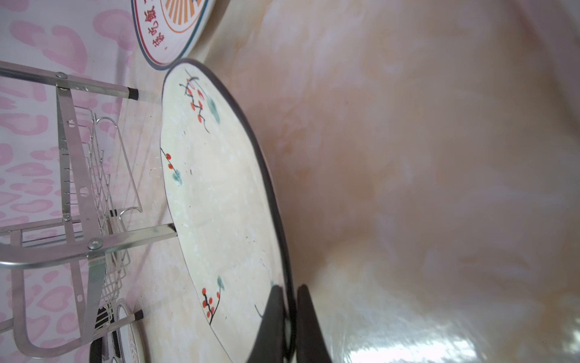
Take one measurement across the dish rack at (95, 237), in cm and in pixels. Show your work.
Real size ≈ 37.3 cm
Edge pixels: (88, 79), (88, 343)
Size in the image = 343 - 79 = 264 px
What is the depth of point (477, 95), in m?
0.075
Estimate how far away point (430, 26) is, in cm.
8.2
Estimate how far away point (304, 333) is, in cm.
6.6
